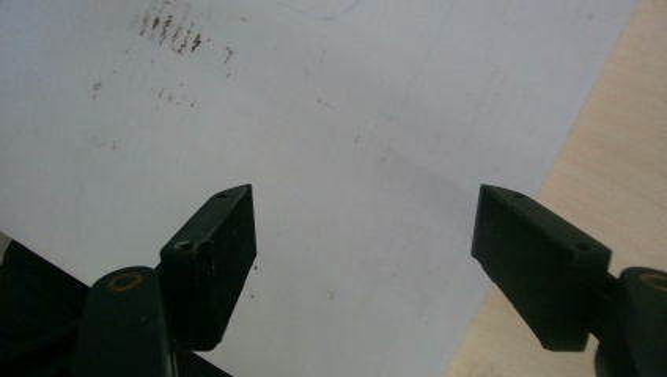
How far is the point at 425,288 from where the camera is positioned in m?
0.264

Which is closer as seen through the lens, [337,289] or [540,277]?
[540,277]

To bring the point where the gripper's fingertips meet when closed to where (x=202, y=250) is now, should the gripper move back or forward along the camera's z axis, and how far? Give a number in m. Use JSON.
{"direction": "back", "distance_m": 0.042}

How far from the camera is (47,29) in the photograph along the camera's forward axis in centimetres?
32.4

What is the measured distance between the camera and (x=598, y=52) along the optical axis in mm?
255

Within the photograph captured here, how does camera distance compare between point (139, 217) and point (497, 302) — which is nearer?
point (497, 302)

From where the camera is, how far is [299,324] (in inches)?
10.87

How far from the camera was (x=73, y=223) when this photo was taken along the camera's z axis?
1.015 feet

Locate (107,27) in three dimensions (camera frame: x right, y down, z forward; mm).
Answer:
(-209, -150, 315)

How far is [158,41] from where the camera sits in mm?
307

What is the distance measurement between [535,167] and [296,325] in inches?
8.80

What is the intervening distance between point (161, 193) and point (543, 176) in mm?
312

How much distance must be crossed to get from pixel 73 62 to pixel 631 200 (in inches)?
19.15

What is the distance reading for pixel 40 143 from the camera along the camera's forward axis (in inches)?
12.54

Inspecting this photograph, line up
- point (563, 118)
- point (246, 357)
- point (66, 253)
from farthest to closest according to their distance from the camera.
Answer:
1. point (66, 253)
2. point (246, 357)
3. point (563, 118)

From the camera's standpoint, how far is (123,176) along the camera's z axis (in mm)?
305

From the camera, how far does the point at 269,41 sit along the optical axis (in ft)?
0.959

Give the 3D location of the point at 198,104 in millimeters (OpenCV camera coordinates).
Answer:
(-117, -73, 298)

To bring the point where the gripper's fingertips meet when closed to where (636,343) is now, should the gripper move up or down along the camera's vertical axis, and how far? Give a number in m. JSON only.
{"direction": "down", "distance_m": 0.019}

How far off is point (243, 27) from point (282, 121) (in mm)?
92

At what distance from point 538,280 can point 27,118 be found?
0.424 metres

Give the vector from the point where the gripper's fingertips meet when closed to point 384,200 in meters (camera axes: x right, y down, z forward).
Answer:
(0.032, 0.003, 0.159)

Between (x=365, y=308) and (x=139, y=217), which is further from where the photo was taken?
(x=139, y=217)

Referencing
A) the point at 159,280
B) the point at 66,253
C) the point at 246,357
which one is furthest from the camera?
the point at 66,253

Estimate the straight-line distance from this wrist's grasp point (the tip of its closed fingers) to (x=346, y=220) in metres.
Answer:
0.164

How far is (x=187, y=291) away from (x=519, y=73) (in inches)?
11.10

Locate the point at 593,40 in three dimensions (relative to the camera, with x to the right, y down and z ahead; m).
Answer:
(0.197, -0.112, 0.256)
